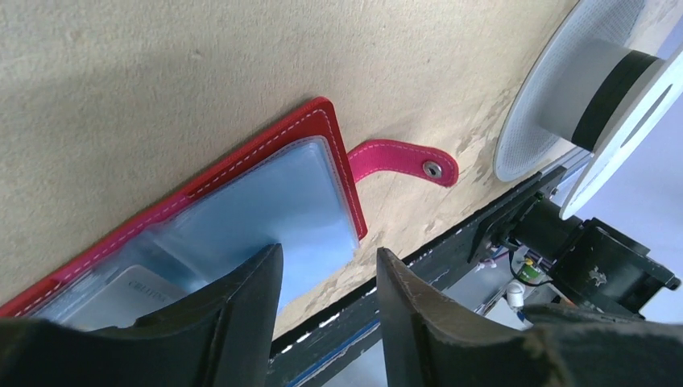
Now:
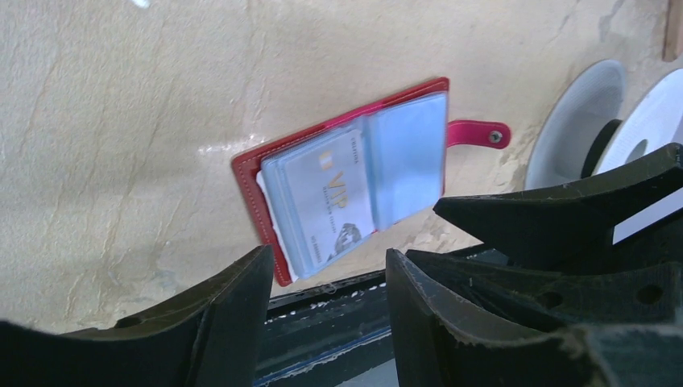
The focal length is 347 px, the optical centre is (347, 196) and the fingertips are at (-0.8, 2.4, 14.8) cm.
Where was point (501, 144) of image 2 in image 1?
[445, 180]
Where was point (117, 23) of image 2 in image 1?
out of view
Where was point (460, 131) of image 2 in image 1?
[378, 155]
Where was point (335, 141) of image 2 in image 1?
[84, 309]
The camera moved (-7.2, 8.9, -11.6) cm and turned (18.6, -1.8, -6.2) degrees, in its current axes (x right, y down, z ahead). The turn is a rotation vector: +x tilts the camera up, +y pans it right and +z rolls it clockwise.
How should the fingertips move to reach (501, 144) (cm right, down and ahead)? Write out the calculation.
Same point in image 1: (445, 180)
Lens distortion: small
With the camera's turn undone = (445, 180) rotated by (-18.6, 1.8, 6.2) degrees = (456, 308)
Disparity in y = 308 - 144 = 164 px
Pixels from centre = 308 - 196 = 112 px
Depth = (focal length · move down - pixels from centre · move ahead) / disparity = (347 · 8.9 - 112 · (-11.6)) / 164 = (3088.3 - (-1299.2)) / 164 = 4387.5 / 164 = 26.8 cm
Right of the camera = (x - centre x) · depth / focal length = (501 - 347) · 26.8 / 347 = 11.9 cm
Down from the camera = (y - centre y) · depth / focal length = (144 - 196) · 26.8 / 347 = -4.0 cm
Offset = (right, down, depth) - fingertips = (11.9, -4.0, 26.8) - (-0.8, 2.4, 14.8) = (12.7, -6.4, 12.0) cm
Would the fingertips close on that exact spot? no
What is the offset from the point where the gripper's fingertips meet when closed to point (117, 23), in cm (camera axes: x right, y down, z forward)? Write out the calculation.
Same point in image 1: out of view, so can't triangulate
Depth by eye ≈ 13.5 cm
Right of the camera ≈ -9.1 cm
Down from the camera ≈ -6.8 cm
Offset = (right, down, depth) - fingertips = (-9.1, -6.8, 13.5) - (-0.8, 2.4, 14.8) = (-8.3, -9.2, -1.3) cm
Would the fingertips close on that exact spot? no
